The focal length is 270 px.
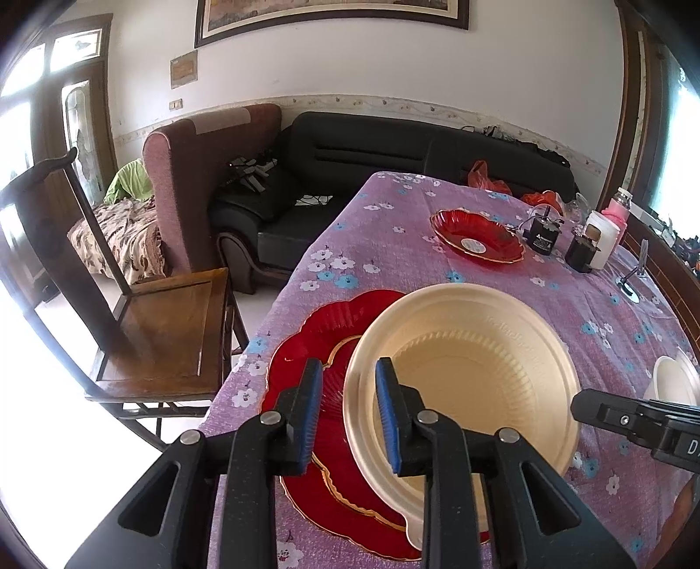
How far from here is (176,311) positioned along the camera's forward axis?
623mm

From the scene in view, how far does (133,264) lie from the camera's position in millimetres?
1137

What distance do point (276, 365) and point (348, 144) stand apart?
4.871 ft

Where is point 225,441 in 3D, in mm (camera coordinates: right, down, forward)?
(-39, 47, 70)

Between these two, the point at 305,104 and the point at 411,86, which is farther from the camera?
the point at 305,104

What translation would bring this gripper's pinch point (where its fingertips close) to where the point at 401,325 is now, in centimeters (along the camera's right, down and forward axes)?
(3.0, -1.8, 2.1)

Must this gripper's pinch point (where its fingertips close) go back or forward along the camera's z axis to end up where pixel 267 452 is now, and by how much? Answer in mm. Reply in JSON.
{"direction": "back", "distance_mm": 66}

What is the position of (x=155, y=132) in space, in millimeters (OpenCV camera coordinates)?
(-764, -641, 704)

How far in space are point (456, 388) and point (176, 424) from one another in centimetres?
105.5

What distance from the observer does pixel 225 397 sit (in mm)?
188

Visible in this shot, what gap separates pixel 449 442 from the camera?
65 millimetres

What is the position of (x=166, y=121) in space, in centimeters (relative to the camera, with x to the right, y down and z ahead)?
(-159.4, -151.3, 156.3)

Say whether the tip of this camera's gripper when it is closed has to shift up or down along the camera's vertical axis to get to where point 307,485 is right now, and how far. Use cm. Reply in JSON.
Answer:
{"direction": "down", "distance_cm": 6.7}

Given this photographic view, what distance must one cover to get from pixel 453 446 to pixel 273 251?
1.18m

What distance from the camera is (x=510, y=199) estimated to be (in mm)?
584

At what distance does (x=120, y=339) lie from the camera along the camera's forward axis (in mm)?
529

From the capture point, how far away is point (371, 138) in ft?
4.33

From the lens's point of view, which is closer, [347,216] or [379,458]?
[379,458]

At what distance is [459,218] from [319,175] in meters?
1.18

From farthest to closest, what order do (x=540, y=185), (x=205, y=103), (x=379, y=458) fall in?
(x=205, y=103), (x=540, y=185), (x=379, y=458)

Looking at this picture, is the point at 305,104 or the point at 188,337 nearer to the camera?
the point at 188,337

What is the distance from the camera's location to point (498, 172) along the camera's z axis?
1.21 m

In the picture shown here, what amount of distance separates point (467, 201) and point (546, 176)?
44.92 inches

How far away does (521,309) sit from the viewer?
15.1 cm

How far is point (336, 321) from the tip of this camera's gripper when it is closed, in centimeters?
8.0

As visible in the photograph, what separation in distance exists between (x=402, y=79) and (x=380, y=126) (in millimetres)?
389

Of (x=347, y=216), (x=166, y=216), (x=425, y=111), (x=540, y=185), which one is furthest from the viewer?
(x=425, y=111)
